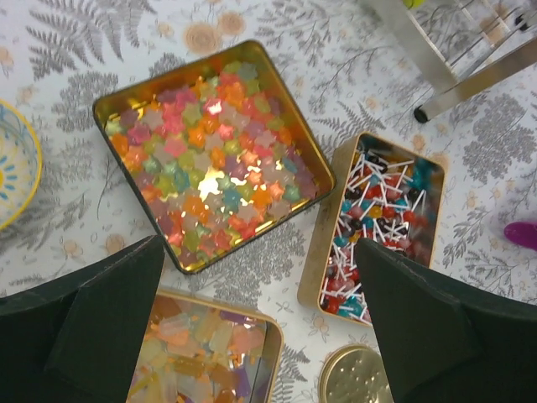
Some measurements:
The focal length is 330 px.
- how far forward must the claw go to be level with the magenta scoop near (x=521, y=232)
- Roughly 5.9 inches
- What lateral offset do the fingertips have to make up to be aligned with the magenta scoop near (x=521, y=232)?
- Right 12.6 inches
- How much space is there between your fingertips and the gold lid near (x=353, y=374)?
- Roughly 10.6 inches
